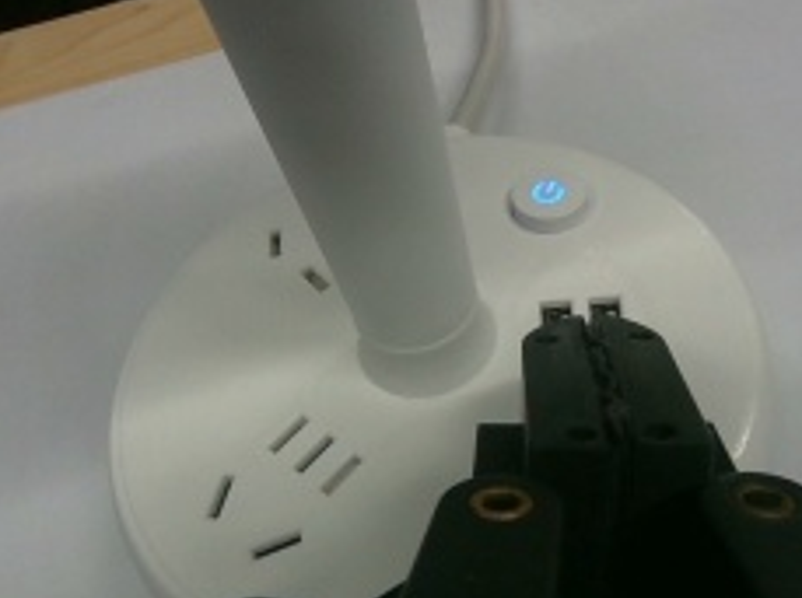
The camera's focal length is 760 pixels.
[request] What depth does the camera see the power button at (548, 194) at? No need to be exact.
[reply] about 15 cm
